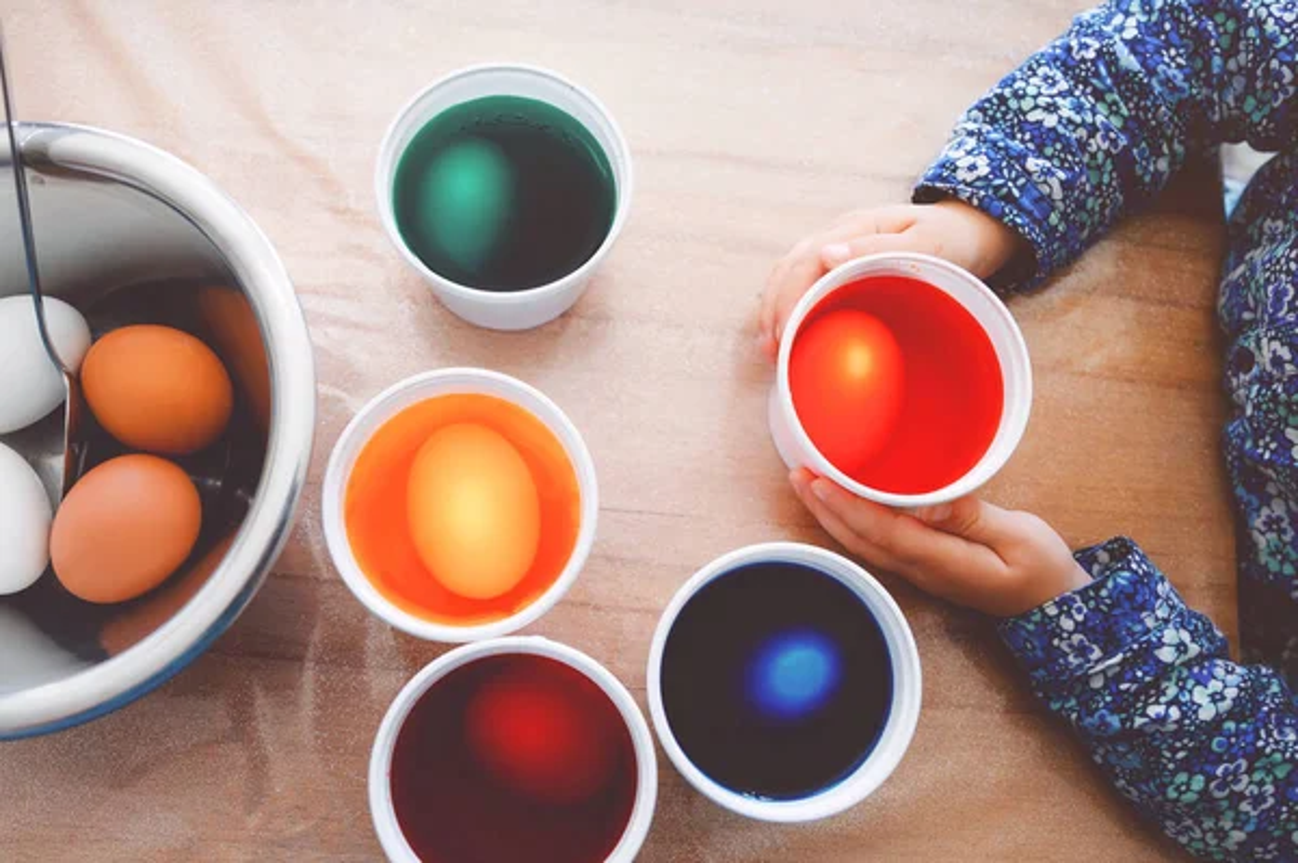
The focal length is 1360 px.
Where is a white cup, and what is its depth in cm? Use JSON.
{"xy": [896, 710], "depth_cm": 44.4}
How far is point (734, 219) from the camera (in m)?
0.511
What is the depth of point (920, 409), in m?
0.485
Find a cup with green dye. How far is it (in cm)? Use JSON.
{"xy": [505, 191], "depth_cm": 47.7}
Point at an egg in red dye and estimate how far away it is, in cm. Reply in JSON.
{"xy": [846, 386], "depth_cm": 46.4}
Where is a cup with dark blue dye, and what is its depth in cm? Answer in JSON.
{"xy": [784, 682], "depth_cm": 45.6}
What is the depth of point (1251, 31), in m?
0.523
